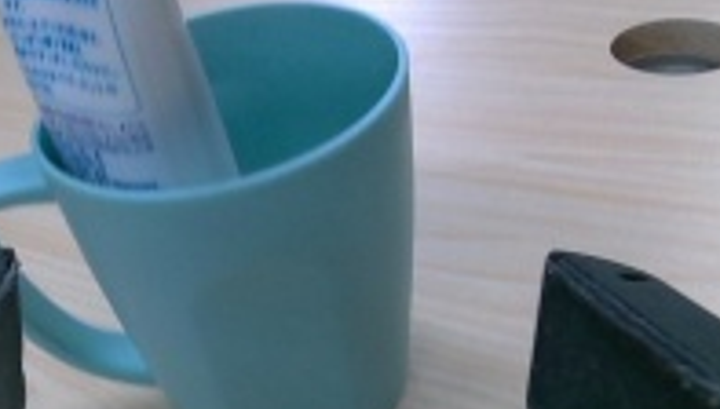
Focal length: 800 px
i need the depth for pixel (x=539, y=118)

13.2 inches

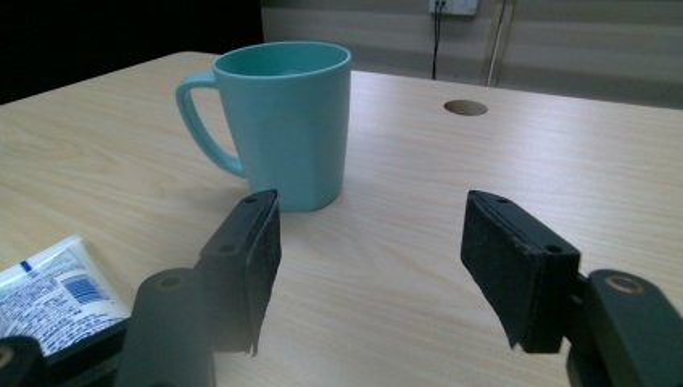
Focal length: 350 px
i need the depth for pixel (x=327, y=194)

10.0 inches

